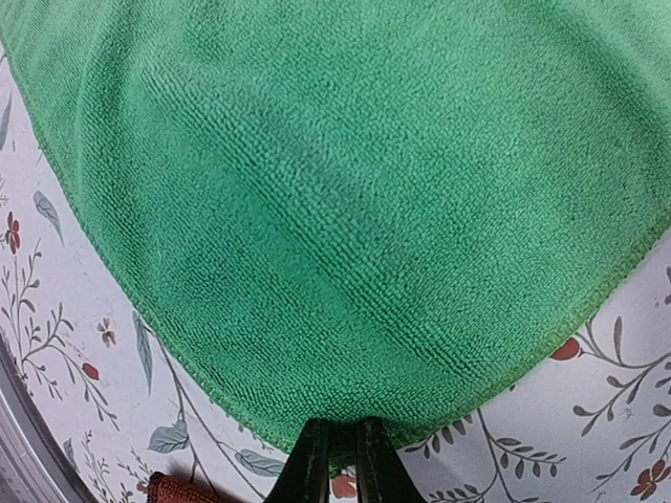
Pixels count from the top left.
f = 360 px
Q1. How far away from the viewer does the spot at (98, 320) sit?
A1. roughly 0.112 m

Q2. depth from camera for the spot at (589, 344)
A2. roughly 0.078 m

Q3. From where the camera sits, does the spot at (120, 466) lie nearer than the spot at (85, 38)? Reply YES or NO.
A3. NO

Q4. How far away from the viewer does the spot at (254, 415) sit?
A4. roughly 0.097 m

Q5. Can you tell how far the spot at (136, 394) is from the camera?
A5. roughly 0.112 m

